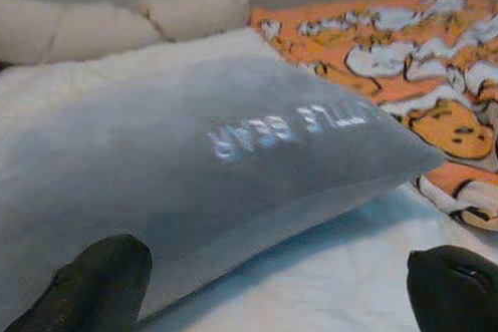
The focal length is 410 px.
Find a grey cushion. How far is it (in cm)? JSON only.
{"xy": [210, 160], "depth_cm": 25.9}
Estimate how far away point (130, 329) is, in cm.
9.2
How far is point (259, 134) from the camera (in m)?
0.276
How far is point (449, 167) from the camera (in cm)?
39.8
